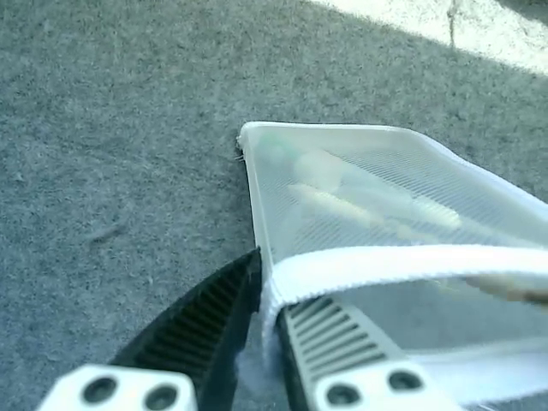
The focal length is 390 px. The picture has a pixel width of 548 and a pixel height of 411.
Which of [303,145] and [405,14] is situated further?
[405,14]

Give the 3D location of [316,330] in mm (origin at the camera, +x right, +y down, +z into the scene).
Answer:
(11, 31, 96)

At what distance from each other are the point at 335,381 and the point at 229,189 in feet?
0.734

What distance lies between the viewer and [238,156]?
0.951 feet

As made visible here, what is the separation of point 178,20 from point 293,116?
0.363 feet

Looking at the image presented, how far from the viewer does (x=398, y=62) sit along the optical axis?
297 mm

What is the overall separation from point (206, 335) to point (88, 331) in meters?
0.231

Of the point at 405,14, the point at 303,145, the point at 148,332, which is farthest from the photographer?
the point at 405,14

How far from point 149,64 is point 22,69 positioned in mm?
92

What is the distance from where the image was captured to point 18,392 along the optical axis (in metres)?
0.280

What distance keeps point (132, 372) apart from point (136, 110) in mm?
244

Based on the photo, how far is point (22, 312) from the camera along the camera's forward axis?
11.06 inches

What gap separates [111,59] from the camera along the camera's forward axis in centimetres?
28.7

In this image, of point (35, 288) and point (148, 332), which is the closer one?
point (148, 332)

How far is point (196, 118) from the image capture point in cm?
28.9

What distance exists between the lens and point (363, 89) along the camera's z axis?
296 millimetres

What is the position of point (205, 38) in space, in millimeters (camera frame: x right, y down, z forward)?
(-51, -125, 290)

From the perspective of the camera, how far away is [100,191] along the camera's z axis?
28.5 centimetres

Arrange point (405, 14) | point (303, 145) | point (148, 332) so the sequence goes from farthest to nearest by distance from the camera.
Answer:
point (405, 14), point (303, 145), point (148, 332)

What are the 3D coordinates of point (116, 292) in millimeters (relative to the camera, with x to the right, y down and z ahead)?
(-115, 64, 284)

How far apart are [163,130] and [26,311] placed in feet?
0.540

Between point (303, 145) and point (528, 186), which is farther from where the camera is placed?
point (528, 186)

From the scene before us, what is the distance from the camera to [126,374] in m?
0.078
